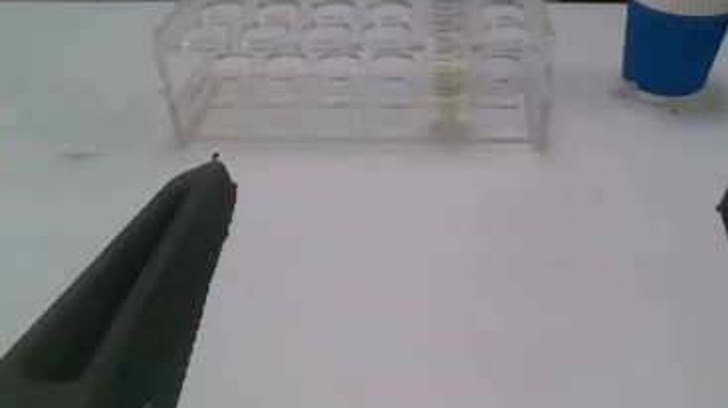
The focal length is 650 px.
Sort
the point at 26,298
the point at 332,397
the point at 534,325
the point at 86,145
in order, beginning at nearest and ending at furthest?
the point at 332,397, the point at 534,325, the point at 26,298, the point at 86,145

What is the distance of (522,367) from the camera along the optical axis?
0.276 m

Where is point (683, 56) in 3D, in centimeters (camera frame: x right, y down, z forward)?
(21.4, -9.9, 41.4)

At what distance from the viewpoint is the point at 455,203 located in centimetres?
37.0

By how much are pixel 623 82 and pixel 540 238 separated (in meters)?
0.189

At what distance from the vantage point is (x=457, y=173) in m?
0.392

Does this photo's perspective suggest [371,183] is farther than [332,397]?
Yes

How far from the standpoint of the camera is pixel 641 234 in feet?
1.108

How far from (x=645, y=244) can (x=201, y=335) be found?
0.757 feet

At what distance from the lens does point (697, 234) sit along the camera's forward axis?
1.099 ft

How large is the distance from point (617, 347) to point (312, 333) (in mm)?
140

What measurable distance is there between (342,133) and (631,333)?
0.733ft

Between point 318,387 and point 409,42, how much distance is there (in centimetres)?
22.0

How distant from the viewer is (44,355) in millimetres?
83

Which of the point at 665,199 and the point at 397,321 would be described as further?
the point at 665,199

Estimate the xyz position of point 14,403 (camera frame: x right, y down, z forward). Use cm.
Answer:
(-3.9, 2.3, 7.6)

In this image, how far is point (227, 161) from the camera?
1.363 ft

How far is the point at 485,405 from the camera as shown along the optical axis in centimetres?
26.3

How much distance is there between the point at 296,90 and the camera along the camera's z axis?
1.333ft

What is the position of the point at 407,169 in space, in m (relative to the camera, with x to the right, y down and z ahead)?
(0.028, -0.021, 0.396)

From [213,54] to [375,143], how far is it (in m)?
0.114

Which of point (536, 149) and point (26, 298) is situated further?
point (536, 149)

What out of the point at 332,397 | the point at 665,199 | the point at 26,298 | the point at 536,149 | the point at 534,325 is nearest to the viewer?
the point at 332,397
